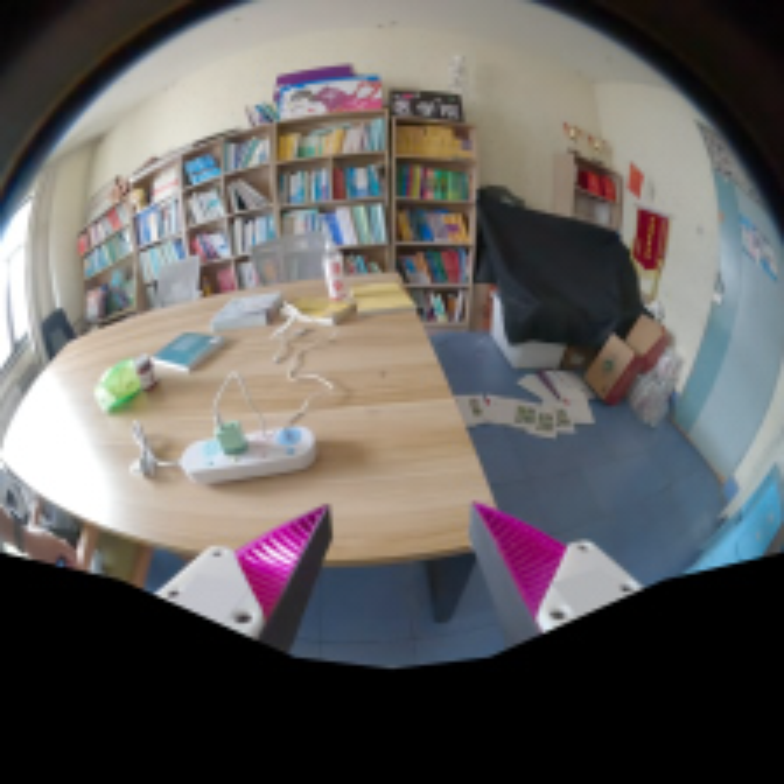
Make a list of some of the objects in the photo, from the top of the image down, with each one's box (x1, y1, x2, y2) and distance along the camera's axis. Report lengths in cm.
- wooden bookshelf: [388, 116, 480, 332], 178.8 cm
- wooden bookshelf: [553, 154, 623, 231], 187.1 cm
- black cloth: [476, 186, 644, 346], 177.2 cm
- white bottle: [322, 238, 350, 301], 91.4 cm
- cardboard box: [490, 294, 567, 371], 192.3 cm
- teal book: [150, 332, 224, 371], 75.9 cm
- cardboard box: [584, 336, 640, 406], 156.4 cm
- cardboard box: [560, 346, 598, 371], 193.2 cm
- white cable: [130, 420, 178, 480], 41.1 cm
- green charger: [214, 420, 248, 455], 41.5 cm
- white power strip: [178, 427, 315, 483], 44.5 cm
- white power strip: [158, 546, 266, 640], 6.7 cm

